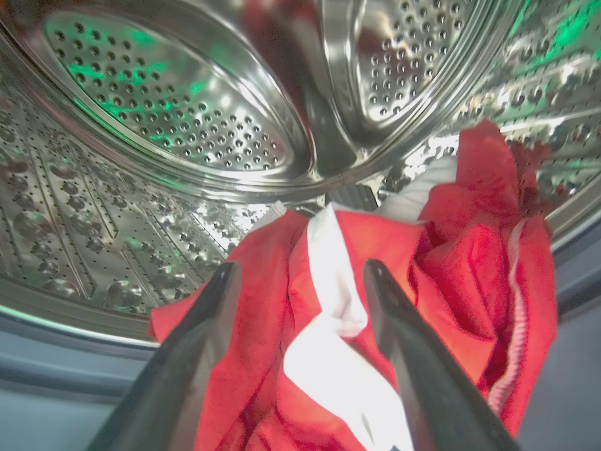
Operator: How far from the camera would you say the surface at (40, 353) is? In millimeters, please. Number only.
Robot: 153
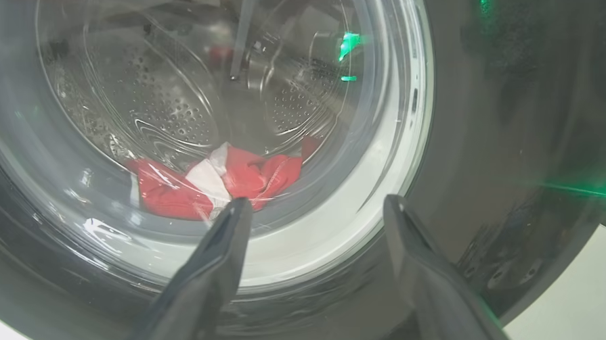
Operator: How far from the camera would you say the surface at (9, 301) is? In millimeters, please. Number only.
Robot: 272
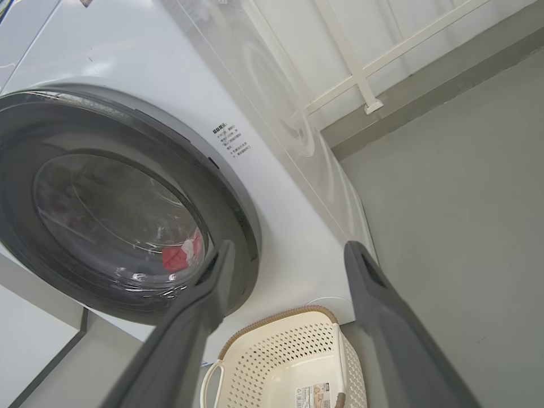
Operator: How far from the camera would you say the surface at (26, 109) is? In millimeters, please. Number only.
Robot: 335
